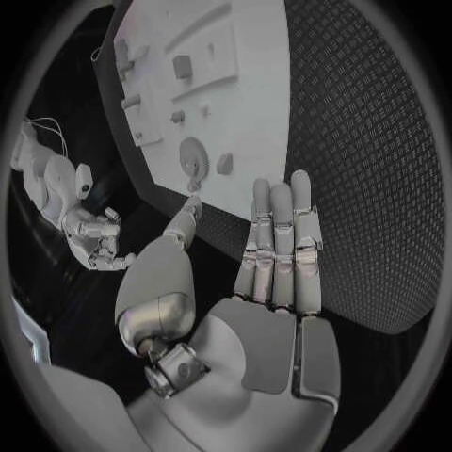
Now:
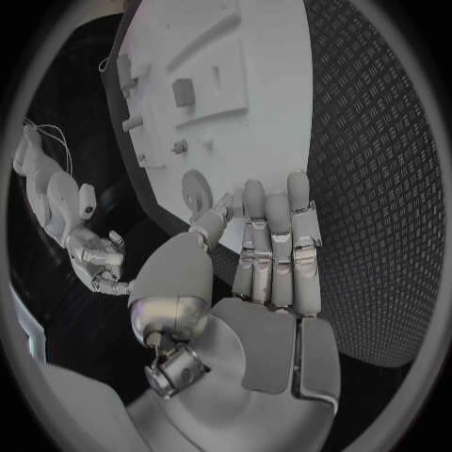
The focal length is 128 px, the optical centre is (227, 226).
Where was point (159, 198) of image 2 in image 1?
[155, 175]
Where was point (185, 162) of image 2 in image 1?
[183, 131]
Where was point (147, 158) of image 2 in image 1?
[143, 135]
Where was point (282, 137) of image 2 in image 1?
[268, 97]
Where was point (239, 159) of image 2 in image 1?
[232, 120]
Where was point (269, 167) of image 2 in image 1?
[258, 124]
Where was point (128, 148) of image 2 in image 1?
[123, 131]
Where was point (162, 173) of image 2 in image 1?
[159, 147]
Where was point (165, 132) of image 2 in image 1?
[162, 106]
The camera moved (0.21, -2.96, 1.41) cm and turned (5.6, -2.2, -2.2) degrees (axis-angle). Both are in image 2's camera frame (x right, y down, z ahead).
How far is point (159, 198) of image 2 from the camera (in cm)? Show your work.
Same point in image 1: (155, 175)
Lens distortion: too large to triangulate
Depth by eye ≈ 32.5 cm
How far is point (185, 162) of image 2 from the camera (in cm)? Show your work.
Same point in image 1: (183, 131)
Lens distortion: too large to triangulate
Depth by eye ≈ 17.6 cm
